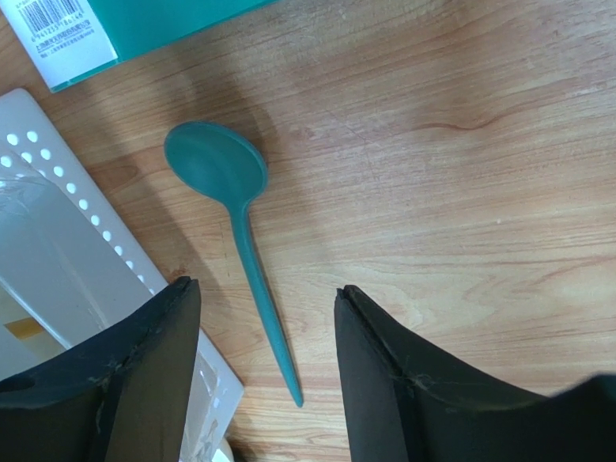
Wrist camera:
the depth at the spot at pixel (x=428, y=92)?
The camera is 17.3 cm from the spot at pixel (x=428, y=92).

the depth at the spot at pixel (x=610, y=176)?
The camera is 17.2 cm from the spot at pixel (x=610, y=176).

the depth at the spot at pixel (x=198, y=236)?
The camera is 24.0 cm from the spot at pixel (x=198, y=236).

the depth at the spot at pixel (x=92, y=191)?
The camera is 23.4 cm from the spot at pixel (x=92, y=191).

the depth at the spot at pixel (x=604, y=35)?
The camera is 15.1 cm from the spot at pixel (x=604, y=35).

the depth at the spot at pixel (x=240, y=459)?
The camera is 34.3 cm from the spot at pixel (x=240, y=459).

